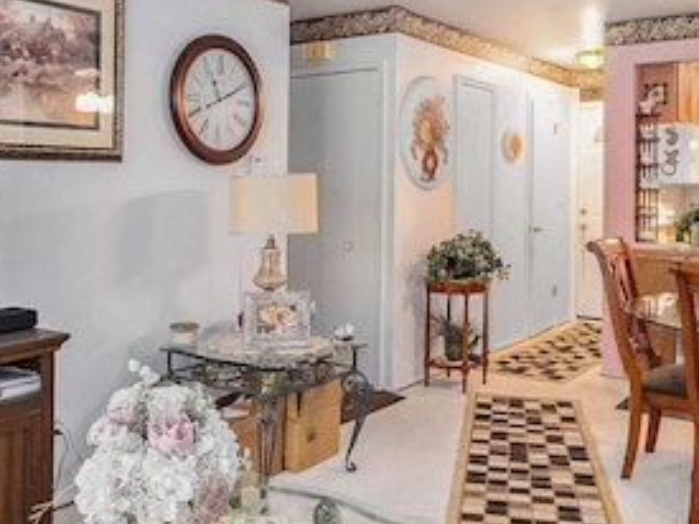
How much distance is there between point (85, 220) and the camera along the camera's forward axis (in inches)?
127

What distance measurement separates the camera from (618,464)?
376 centimetres

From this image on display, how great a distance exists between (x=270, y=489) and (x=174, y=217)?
1.75 metres

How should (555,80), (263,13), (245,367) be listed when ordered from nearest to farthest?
(245,367) → (263,13) → (555,80)

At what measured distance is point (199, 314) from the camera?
12.4 feet

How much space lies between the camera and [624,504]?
3.28 metres

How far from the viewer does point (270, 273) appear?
3.54 meters

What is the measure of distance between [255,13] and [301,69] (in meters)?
1.31

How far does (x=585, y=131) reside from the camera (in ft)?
25.4

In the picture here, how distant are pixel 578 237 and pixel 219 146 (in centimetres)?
495

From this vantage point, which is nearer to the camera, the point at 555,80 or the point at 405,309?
the point at 405,309

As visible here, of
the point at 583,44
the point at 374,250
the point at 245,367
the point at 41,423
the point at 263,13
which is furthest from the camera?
the point at 583,44

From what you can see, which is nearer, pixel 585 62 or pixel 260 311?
pixel 260 311

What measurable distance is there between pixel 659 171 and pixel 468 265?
5.49 feet

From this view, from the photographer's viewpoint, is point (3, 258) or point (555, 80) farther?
point (555, 80)

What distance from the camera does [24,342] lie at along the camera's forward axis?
254 centimetres

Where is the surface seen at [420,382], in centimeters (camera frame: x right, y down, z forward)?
(47, 80, 526)

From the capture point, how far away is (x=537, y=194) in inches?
270

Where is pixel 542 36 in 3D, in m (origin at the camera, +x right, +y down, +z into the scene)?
(1.42, -1.66, 5.72)

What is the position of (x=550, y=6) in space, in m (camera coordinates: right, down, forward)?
(1.24, -1.58, 4.77)

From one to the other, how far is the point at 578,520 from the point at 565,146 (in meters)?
4.88

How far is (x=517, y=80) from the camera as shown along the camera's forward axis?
6.38m

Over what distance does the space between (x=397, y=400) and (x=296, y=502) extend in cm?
269
